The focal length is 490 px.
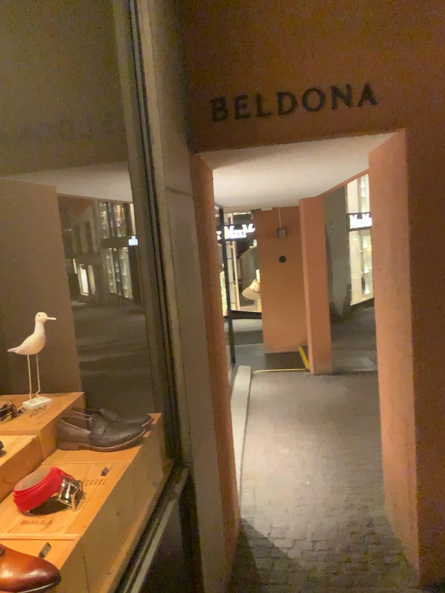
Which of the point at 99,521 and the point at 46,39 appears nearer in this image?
the point at 99,521

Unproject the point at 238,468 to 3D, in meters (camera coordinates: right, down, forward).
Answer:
(0.13, 1.37, 3.81)

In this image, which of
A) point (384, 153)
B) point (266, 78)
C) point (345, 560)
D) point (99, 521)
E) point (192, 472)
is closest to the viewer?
point (99, 521)

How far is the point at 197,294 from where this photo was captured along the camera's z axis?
2096 millimetres

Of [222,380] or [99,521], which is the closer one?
[99,521]

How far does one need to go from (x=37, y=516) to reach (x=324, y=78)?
1922 millimetres

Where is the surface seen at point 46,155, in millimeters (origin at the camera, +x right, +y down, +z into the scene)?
(-611, -470, 1722)

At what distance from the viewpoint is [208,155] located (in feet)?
7.34

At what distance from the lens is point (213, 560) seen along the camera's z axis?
7.27 feet

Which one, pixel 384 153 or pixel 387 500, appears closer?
pixel 384 153

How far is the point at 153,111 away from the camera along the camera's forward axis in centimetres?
166

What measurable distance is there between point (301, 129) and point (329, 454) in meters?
2.83

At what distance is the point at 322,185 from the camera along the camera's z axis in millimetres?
4535

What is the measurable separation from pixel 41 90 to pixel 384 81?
137cm

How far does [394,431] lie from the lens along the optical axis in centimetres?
249

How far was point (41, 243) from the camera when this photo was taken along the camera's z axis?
1.76 metres

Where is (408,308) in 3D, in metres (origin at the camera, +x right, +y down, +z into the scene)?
(0.88, 0.09, 2.32)

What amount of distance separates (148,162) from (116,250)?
0.32 meters

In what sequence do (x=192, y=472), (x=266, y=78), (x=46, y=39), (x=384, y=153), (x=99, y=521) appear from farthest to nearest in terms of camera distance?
(x=384, y=153) → (x=266, y=78) → (x=192, y=472) → (x=46, y=39) → (x=99, y=521)

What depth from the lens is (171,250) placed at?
5.83 feet

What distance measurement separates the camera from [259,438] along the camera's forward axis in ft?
14.8

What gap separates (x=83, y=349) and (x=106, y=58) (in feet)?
3.32

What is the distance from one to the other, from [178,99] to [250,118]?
32 centimetres
